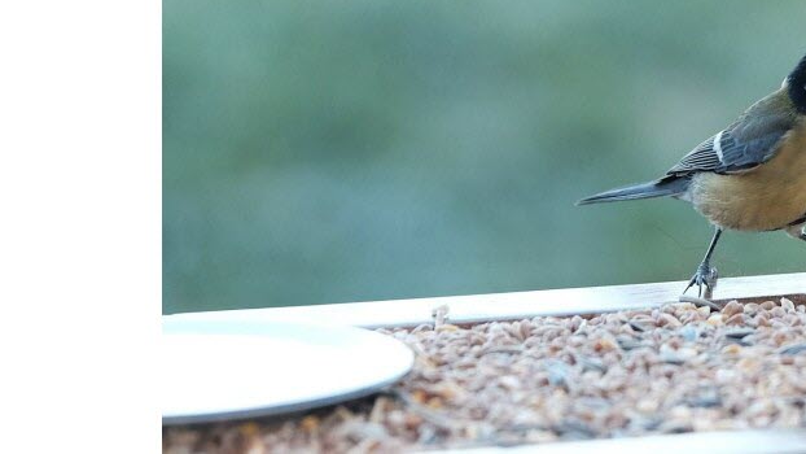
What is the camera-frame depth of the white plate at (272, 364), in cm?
612.5
